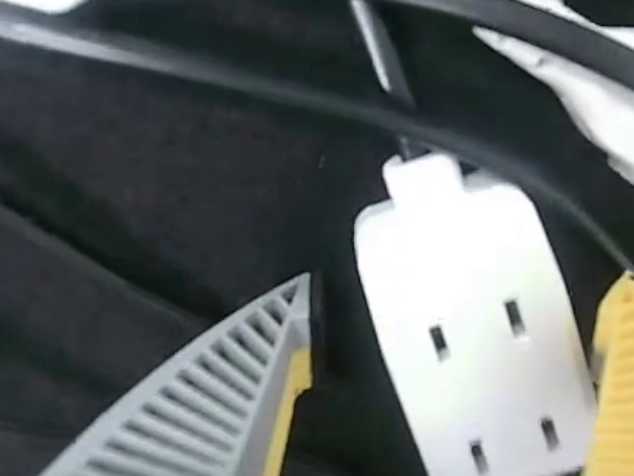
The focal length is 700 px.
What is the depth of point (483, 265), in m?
0.108
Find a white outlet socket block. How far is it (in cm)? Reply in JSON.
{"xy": [470, 308], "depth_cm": 10.9}
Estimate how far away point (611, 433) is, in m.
0.089
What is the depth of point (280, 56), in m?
0.106
